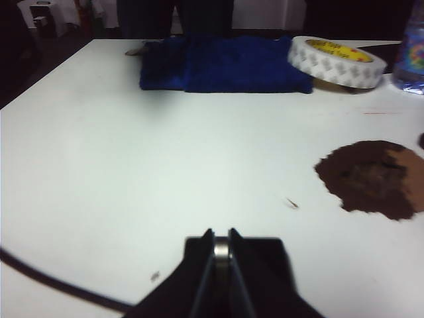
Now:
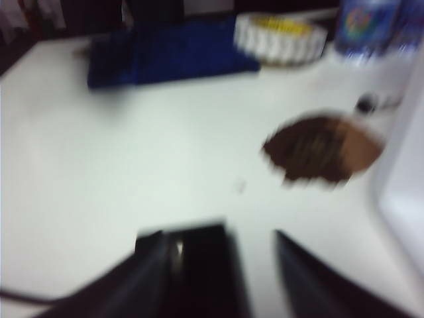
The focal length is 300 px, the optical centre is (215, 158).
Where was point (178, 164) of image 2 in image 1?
[225, 171]
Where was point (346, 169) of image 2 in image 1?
[409, 205]
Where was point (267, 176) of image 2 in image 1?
[322, 197]
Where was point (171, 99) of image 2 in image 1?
[220, 107]
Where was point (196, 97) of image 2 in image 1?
[246, 108]
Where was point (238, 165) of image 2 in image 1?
[289, 182]
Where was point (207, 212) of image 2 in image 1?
[254, 225]
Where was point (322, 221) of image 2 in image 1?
[385, 257]
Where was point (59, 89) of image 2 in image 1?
[109, 83]
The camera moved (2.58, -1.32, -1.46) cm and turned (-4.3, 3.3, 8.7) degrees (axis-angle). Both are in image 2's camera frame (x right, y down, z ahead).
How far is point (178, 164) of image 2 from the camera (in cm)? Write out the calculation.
Match in image 1: (225, 171)
Lens distortion: small
Corrected for the turn = (225, 171) rotated by (4.3, -3.3, -8.7) degrees = (208, 148)
Shift in x = 208 - 178 = 30 px
Pixels from centre = 208 - 215 = -7 px
Depth = (focal length * move right - pixels from centre * move ahead) / shift = (300 * 2.58 - (-7) * (-1.46)) / 30 = (774 - 10.22) / 30 = 763.78 / 30 = 25.5 cm
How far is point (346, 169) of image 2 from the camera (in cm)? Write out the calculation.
Match in image 1: (409, 205)
Lens distortion: small
Corrected for the turn = (409, 205) rotated by (4.3, -3.3, -8.7) degrees = (387, 154)
Shift in x = 387 - 346 = 41 px
Pixels from centre = 387 - 215 = 172 px
Depth = (focal length * move right - pixels from centre * move ahead) / shift = (300 * 2.58 - 172 * (-1.46)) / 41 = (774 - (-251.12)) / 41 = 1025.12 / 41 = 25.0 cm
